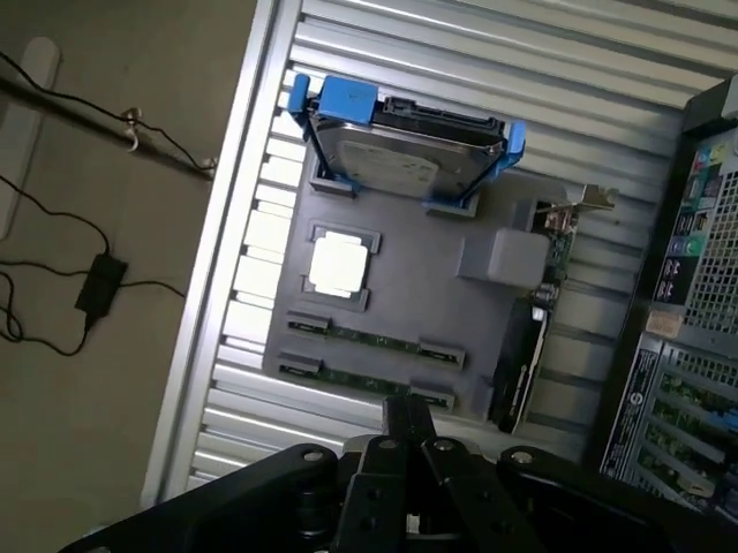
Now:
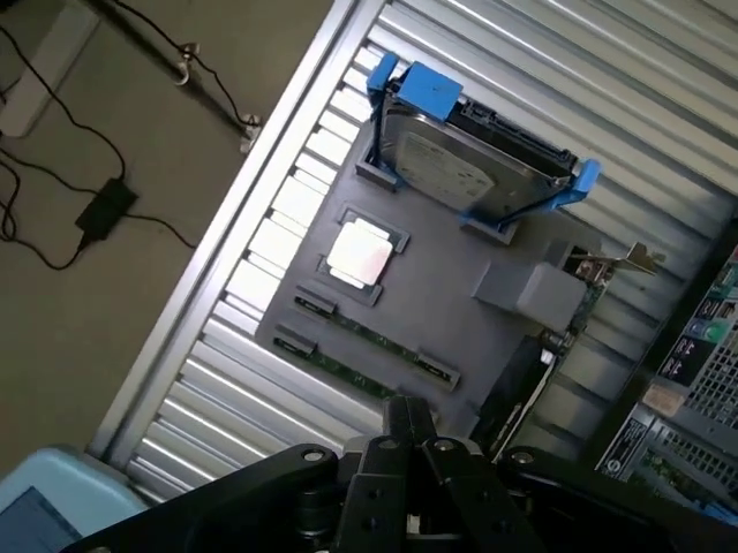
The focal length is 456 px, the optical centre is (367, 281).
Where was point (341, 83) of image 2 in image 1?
[277, 108]
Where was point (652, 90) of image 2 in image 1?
[573, 32]
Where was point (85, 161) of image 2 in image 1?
[69, 245]
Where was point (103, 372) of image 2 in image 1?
[140, 441]
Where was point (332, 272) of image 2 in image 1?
[317, 289]
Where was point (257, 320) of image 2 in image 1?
[261, 354]
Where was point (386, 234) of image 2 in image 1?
[358, 239]
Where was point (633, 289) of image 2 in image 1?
[609, 225]
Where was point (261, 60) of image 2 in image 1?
[208, 102]
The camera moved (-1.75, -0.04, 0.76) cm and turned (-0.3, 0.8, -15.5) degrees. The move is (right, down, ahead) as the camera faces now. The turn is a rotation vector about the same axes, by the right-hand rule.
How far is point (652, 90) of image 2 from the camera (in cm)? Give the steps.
In image 1: (573, 32)
Lens distortion: small
Corrected for the turn = (573, 32) rotated by (0.3, -0.8, 15.5) degrees = (625, 94)
Disparity in x = 625 − 652 = -27 px
Pixels from centre = 625 − 367 = 258 px
Depth = (focal length × move right − pixels from centre × move ahead) ÷ disparity = (456 × (-1.75) − 258 × 0.76) ÷ (-27) = (-798 − 196.08) ÷ (-27) = -994.08 ÷ (-27) = 36.8 cm
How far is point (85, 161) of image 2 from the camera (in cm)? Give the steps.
In image 1: (69, 245)
Lens distortion: small
Corrected for the turn = (69, 245) rotated by (0.3, -0.8, 15.5) degrees = (81, 162)
Disparity in x = 81 − 85 = -4 px, too small to triangulate
Estimated depth ≈ 123.6 cm
